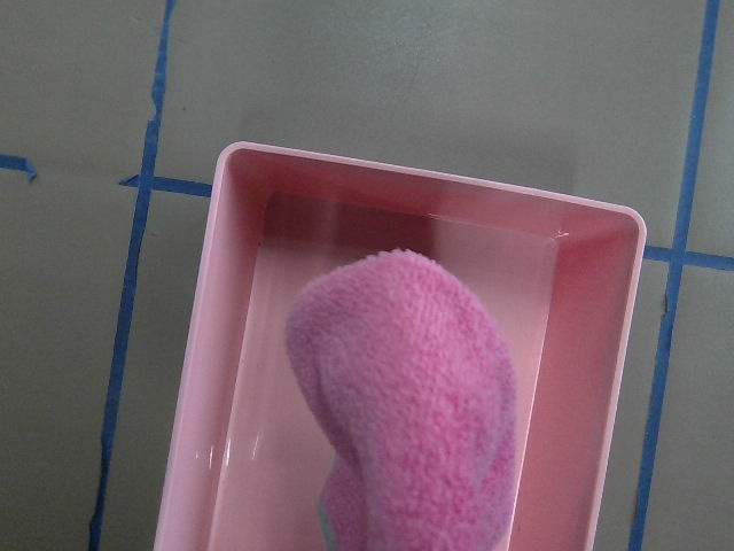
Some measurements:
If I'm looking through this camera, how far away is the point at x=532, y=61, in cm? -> It's about 40.3 centimetres away.
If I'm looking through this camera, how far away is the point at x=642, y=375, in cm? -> It's about 40.5 centimetres away.
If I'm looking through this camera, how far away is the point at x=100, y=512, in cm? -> It's about 40.0 centimetres away.
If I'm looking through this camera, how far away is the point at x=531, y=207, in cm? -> It's about 32.8 centimetres away.
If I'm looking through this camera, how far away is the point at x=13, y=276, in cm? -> It's about 39.8 centimetres away.
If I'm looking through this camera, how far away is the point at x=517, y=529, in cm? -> It's about 39.3 centimetres away.
